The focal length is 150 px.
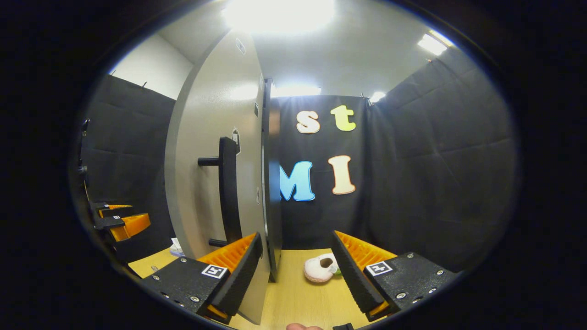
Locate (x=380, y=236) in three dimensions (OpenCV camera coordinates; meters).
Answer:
(0.550, 0.489, 0.720)

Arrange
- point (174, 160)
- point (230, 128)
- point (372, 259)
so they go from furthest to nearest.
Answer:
point (230, 128) > point (174, 160) > point (372, 259)

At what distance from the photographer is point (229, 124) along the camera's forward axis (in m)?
0.228

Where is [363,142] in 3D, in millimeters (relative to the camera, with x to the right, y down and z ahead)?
(540, -229, 1042)

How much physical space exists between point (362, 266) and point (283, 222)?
88.0 cm

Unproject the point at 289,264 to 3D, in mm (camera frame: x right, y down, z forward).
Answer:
(-27, 541, 585)

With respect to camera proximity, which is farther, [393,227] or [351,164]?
[351,164]

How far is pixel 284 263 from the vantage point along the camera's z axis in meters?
0.593

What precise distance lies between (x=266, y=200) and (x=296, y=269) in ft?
1.497

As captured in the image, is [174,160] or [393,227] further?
[393,227]

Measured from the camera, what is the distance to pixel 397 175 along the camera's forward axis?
2.450 ft

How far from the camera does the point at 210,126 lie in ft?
0.564

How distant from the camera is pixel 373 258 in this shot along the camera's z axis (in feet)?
0.256

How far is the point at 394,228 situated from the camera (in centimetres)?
64.6

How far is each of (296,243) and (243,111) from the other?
885 millimetres

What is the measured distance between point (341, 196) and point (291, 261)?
0.559m

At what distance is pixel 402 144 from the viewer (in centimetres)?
73.8

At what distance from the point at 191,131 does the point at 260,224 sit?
334mm

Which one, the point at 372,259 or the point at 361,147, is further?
the point at 361,147

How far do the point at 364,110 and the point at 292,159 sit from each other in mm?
845

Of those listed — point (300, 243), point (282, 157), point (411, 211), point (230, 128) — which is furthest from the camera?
point (282, 157)

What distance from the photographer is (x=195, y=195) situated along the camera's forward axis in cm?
13.6

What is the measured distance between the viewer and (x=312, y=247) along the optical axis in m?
0.816
